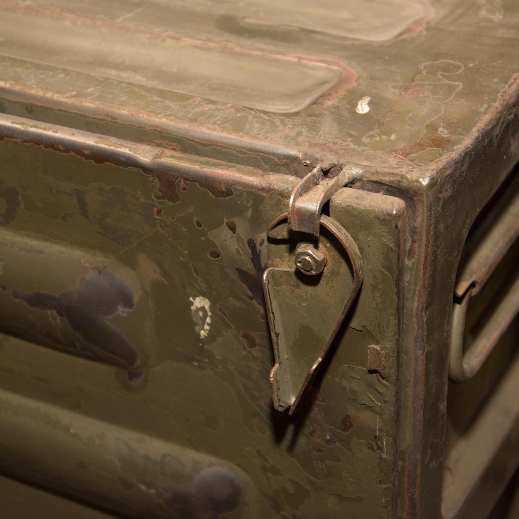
- Would you say the metal latch seen at (309, 284) lies more than 20 centimetres from where the camera is? Answer yes or no.
- yes
- Roughly how far is the metal latch seen at (309, 284) from pixel (359, 442) in the actual scene? Round it. Write numbers in words.
- seven centimetres
- So how far is pixel (20, 114) from the hex nut seen at (310, 258)? Round it. Write numbers in words.
- fourteen centimetres
- Using depth, how far is pixel (308, 280) from pixel (328, 173)? Round it. Write numbers in words.
- four centimetres
- Where along the depth axis is pixel (20, 114), counting from the camera? Round it. Write numbers in words.
- fifty-three centimetres
- How far does the hex nut seen at (310, 258) lie from the point of view of this shot? Round it. Write numbers in words.
- forty-seven centimetres
